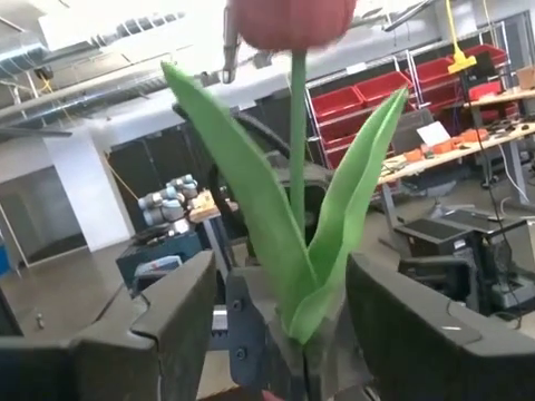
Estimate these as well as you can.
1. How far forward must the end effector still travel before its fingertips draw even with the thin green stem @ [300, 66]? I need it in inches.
Approximately 0.8 in
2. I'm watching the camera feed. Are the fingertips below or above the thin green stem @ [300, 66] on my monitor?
Below
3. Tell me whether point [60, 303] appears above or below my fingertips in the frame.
Below
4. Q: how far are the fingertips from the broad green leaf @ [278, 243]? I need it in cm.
Approximately 0.6 cm
